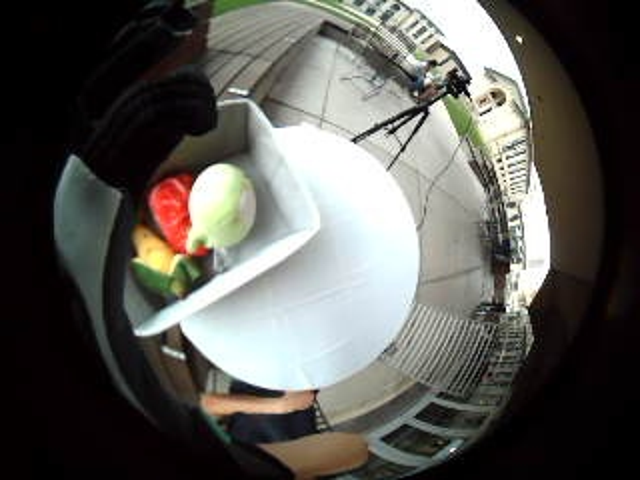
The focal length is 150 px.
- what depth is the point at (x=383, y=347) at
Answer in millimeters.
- 425 mm.
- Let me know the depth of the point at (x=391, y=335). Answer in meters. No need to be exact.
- 0.43 m.
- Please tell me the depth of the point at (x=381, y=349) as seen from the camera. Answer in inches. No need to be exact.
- 17 in.
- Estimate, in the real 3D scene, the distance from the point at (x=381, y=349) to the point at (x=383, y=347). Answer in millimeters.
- 10 mm.
